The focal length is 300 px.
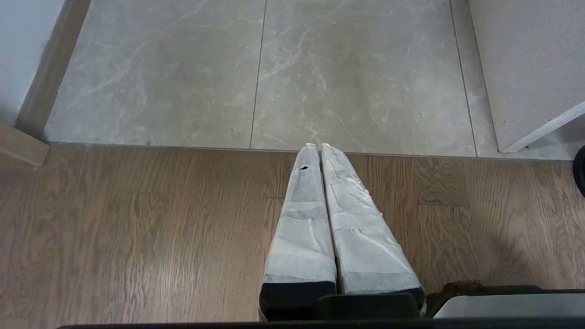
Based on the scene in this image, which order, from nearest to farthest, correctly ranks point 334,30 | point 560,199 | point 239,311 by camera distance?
point 239,311
point 560,199
point 334,30

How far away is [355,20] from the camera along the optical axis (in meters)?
0.956

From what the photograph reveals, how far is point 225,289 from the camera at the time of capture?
0.688m

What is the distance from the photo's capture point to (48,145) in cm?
81.0

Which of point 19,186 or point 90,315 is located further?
point 19,186

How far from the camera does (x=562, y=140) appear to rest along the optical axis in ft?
2.627

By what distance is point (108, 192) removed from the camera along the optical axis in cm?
77.2

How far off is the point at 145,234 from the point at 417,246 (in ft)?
2.198

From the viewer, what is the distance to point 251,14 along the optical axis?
38.27 inches

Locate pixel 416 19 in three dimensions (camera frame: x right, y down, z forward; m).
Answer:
(0.402, -0.490, 0.953)

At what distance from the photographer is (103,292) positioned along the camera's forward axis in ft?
2.265

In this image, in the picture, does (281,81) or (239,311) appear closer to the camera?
(239,311)

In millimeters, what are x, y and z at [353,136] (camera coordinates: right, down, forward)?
(169, -92, 815)

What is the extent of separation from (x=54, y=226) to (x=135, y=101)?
1.281ft

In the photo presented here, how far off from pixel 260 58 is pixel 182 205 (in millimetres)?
495

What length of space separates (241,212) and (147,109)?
1.373 feet

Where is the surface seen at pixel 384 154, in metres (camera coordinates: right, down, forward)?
(0.247, -0.043, 0.798)

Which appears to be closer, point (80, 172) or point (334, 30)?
point (80, 172)

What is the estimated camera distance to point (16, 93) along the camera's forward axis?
0.772 meters

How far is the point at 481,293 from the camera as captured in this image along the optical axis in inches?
18.07

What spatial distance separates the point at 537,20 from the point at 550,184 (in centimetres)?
40.3

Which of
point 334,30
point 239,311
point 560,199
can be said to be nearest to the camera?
point 239,311

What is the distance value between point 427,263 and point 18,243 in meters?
0.997
